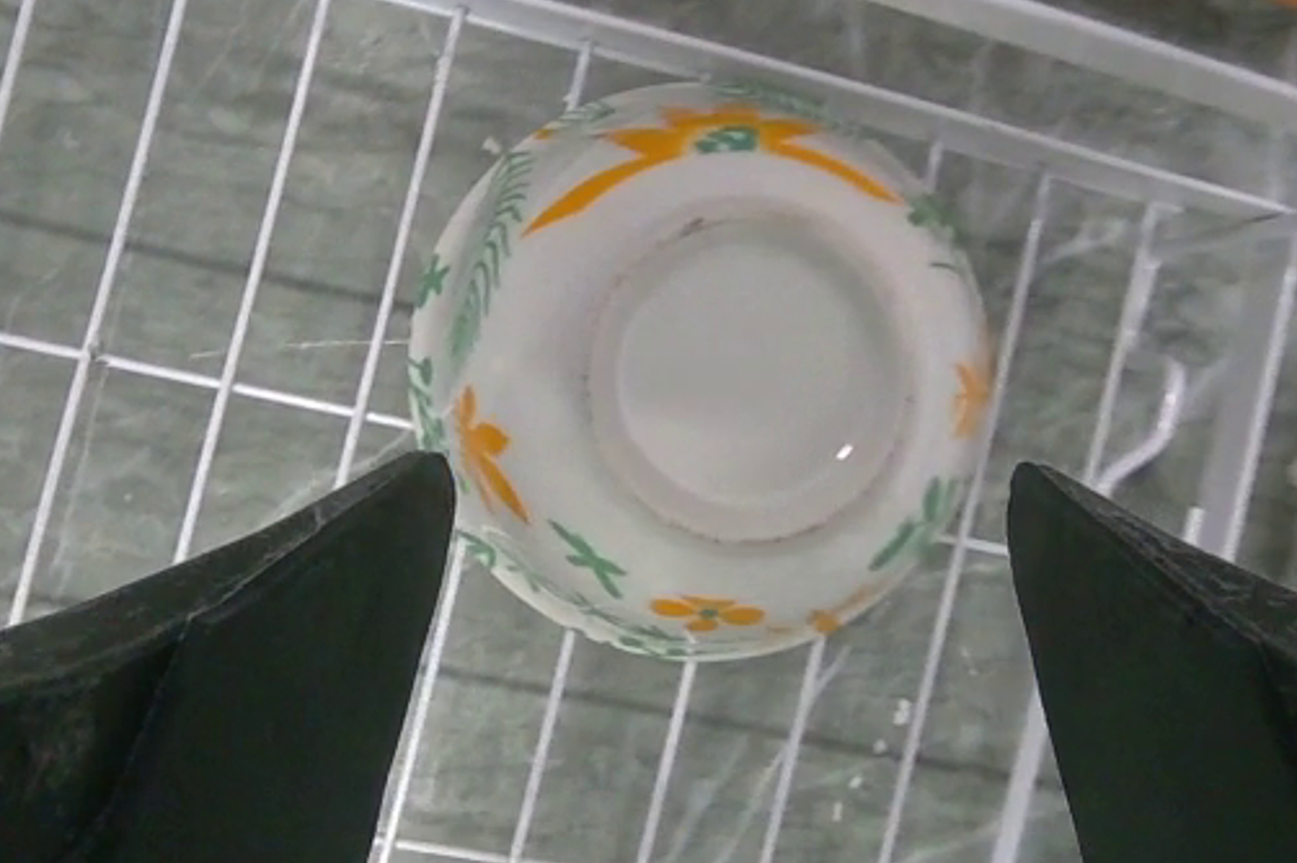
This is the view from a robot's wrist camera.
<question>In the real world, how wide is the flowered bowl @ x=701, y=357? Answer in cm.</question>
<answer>10.8</answer>
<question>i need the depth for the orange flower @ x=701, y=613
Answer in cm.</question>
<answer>17.2</answer>
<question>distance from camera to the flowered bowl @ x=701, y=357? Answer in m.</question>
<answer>0.160</answer>
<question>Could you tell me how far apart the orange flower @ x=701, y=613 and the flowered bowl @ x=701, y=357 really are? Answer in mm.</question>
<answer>45</answer>
